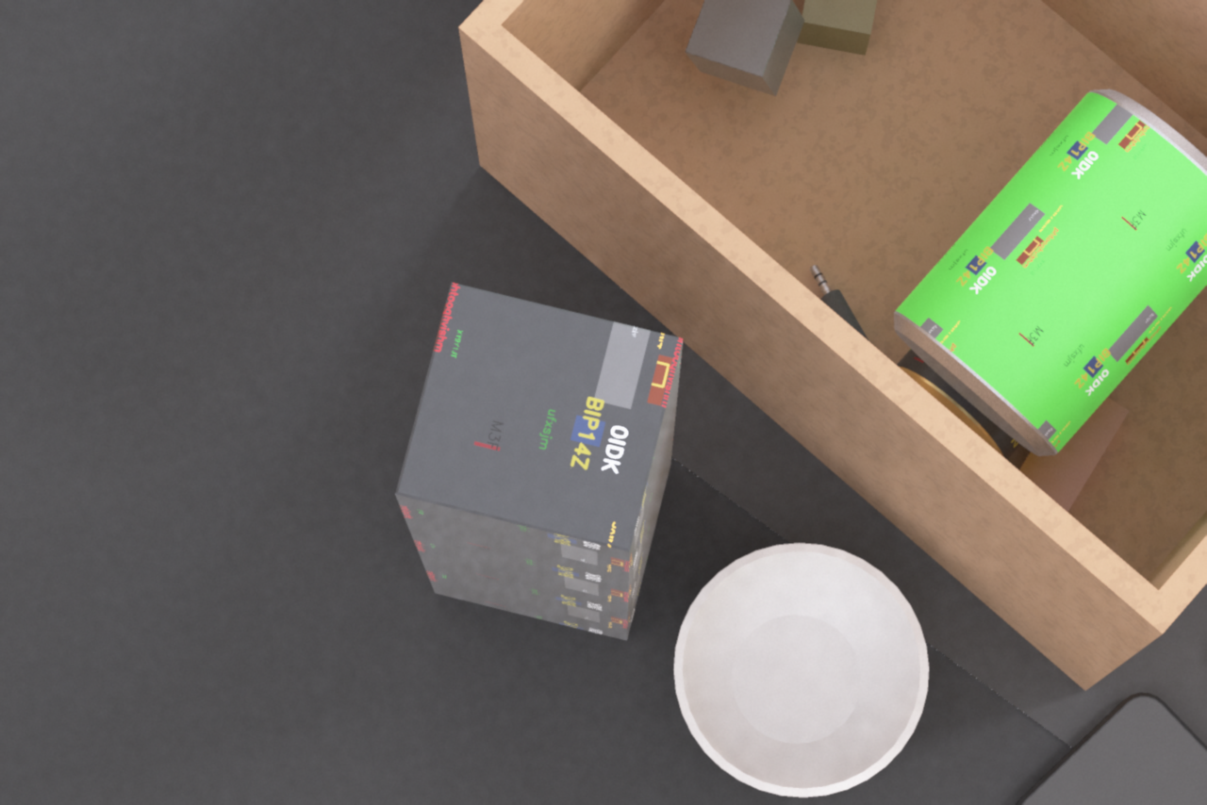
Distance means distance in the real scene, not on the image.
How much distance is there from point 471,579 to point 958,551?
17.4 cm

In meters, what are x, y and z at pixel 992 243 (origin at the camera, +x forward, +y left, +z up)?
(1.089, -0.131, 0.054)

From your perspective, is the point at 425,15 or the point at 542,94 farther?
the point at 425,15

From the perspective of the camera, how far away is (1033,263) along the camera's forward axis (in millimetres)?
1079

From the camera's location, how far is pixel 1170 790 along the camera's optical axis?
1170 millimetres

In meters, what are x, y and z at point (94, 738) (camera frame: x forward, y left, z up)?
(1.184, 0.187, -0.123)

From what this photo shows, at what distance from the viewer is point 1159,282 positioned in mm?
1082

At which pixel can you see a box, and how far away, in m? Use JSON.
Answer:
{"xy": [540, 459], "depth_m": 0.978}

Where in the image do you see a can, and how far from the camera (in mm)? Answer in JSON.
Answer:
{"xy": [1067, 272], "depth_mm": 1076}

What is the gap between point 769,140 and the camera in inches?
48.16

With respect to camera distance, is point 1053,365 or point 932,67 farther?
point 932,67

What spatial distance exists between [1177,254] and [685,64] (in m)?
0.23

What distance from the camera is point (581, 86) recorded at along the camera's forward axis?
1222 mm

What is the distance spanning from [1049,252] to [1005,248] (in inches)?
0.62

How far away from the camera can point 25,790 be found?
118.1 centimetres

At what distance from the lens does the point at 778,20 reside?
1.18 meters

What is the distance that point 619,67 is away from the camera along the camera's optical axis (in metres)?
1.23

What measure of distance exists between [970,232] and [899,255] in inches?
4.37
